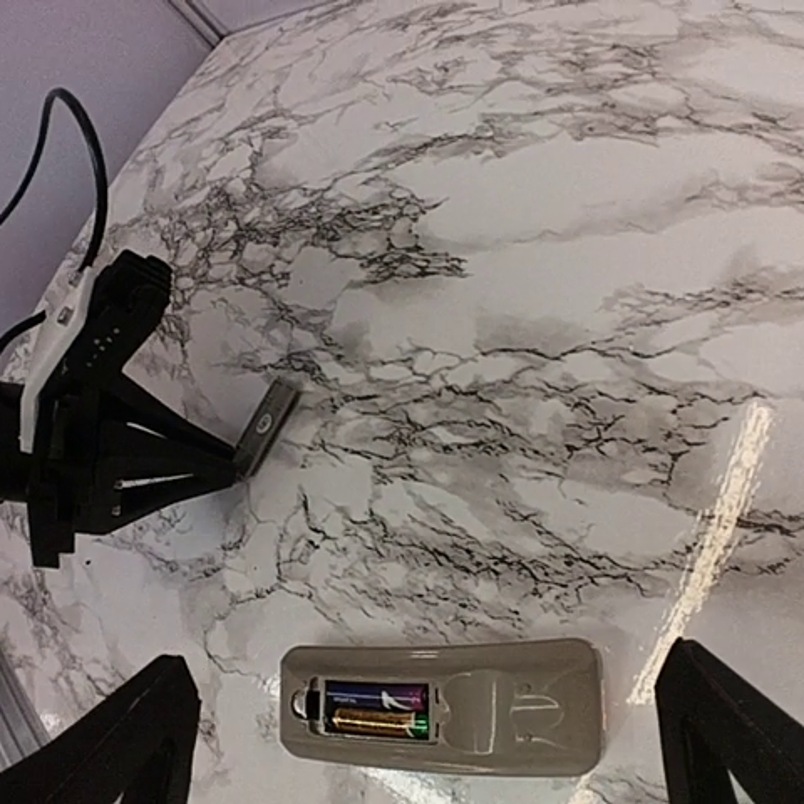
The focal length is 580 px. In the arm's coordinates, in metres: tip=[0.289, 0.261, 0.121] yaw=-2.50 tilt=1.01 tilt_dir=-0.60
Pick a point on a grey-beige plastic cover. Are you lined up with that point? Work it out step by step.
Grey-beige plastic cover: at (518, 704)
Spot straight below the gripper: (559, 671)
Gap right in the picture ≈ -0.014 m
Gap up in the picture ≈ -0.010 m
Picture right, in the arm's axes = (cos(yaw), sin(yaw)) = (cos(-2.50), sin(-2.50)) = (-0.801, -0.598)
Picture up, in the arm's axes = (-sin(yaw), cos(yaw)) = (0.598, -0.801)
Move = gap right × picture right + gap up × picture up = -0.014 × (-0.801, -0.598) + (-0.010) × (0.598, -0.801) = (0.005, 0.016) m
Target = tip + move = (0.289, 0.261) + (0.005, 0.016) = (0.294, 0.277) m
Distance to move = √(0.005² + 0.016²) = 0.017 m
Lined up (within 0.02 m)? 0.017 < 0.02, so yes
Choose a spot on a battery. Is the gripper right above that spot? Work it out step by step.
Battery: at (350, 721)
Spot straight below the gripper: (559, 671)
Gap right in the picture ≈ -0.081 m
Gap up in the picture ≈ -0.018 m
Picture right, in the arm's axes = (cos(yaw), sin(yaw)) = (cos(-2.50), sin(-2.50)) = (-0.801, -0.598)
Picture up, in the arm's axes = (-sin(yaw), cos(yaw)) = (0.598, -0.801)
Move = gap right × picture right + gap up × picture up = -0.081 × (-0.801, -0.598) + (-0.018) × (0.598, -0.801) = (0.054, 0.063) m
Target = tip + move = (0.289, 0.261) + (0.054, 0.063) = (0.343, 0.324) m
Distance to move = √(0.054² + 0.063²) = 0.083 m
Lined up (within 0.02 m)? 0.083 ≥ 0.02, so no
